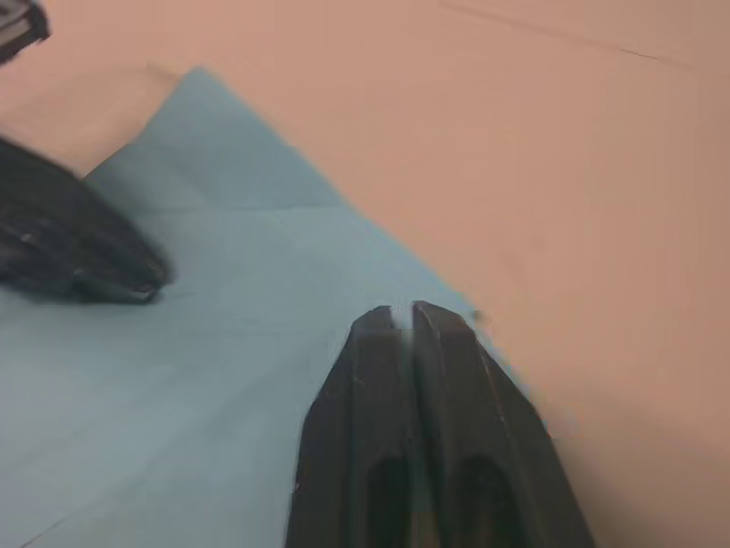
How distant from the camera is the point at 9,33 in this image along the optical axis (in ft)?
0.413

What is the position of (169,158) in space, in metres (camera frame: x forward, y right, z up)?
(0.148, -0.066, 0.038)

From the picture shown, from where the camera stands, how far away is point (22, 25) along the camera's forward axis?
0.419 feet

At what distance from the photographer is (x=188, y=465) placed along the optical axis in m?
0.087

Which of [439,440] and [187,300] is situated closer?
[439,440]

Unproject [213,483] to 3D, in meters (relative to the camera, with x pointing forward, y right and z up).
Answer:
(0.084, -0.029, -0.040)

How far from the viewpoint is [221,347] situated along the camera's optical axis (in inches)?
4.11

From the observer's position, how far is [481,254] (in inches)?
4.57

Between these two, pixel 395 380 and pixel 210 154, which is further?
pixel 210 154

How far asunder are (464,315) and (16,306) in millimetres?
123

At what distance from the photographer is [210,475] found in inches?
3.34

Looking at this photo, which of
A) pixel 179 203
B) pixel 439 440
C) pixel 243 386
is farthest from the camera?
pixel 179 203

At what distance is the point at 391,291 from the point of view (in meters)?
0.110

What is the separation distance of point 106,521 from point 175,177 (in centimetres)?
9.9

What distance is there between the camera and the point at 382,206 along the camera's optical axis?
13.0 centimetres

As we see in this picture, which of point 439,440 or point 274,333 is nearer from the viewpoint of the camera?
point 439,440

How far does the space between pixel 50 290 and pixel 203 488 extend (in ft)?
0.223

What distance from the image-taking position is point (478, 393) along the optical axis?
6.5 centimetres

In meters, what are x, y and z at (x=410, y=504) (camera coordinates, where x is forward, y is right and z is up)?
(0.062, 0.006, -0.032)

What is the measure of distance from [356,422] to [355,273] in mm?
57

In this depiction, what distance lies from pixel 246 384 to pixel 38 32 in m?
0.126

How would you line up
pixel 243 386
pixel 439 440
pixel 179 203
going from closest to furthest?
pixel 439 440 < pixel 243 386 < pixel 179 203
